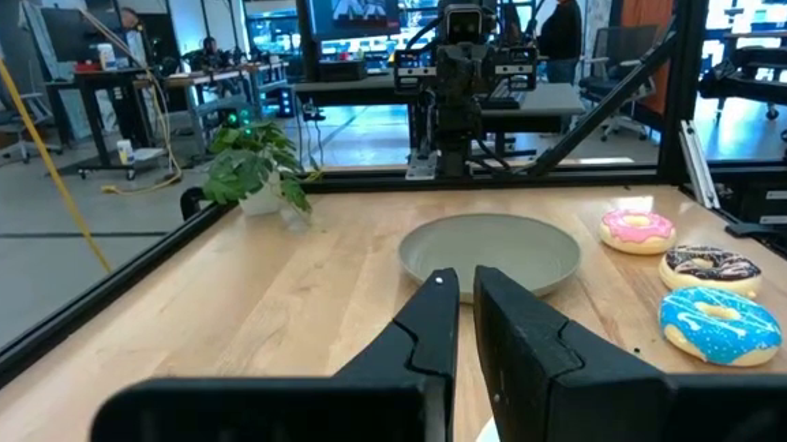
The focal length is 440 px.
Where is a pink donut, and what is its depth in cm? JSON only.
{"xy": [639, 232], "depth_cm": 50.4}
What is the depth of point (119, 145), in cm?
366.6
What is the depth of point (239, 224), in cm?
64.9
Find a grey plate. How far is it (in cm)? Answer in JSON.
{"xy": [512, 243], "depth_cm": 53.0}
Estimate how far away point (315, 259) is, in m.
0.528
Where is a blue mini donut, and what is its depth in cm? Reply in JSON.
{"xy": [718, 325], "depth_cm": 34.1}
